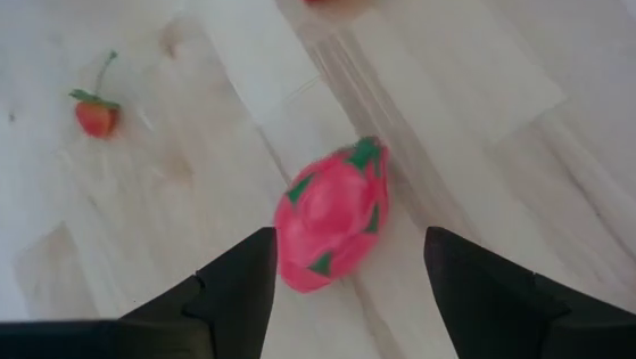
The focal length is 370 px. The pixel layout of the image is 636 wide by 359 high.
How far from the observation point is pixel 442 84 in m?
0.193

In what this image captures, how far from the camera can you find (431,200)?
18.5 centimetres

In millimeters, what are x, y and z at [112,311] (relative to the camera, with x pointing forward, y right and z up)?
(220, -124, -79)

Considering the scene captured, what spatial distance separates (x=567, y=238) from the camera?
0.167 meters

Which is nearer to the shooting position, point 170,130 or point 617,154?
point 617,154

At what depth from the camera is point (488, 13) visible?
0.635 feet

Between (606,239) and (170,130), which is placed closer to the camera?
(606,239)

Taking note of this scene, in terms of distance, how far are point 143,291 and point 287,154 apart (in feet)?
0.385

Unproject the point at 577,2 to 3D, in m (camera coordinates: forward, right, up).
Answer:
(0.183, 0.131, 0.089)

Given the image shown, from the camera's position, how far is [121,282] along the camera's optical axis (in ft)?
0.726

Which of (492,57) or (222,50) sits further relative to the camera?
(222,50)

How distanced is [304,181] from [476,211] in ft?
0.286

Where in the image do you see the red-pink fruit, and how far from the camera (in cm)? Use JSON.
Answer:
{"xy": [332, 213], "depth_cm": 14.9}

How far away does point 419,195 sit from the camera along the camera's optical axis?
18.7cm

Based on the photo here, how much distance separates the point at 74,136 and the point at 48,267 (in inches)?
3.44

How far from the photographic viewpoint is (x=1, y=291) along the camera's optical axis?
0.242 metres

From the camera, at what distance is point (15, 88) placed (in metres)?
0.271
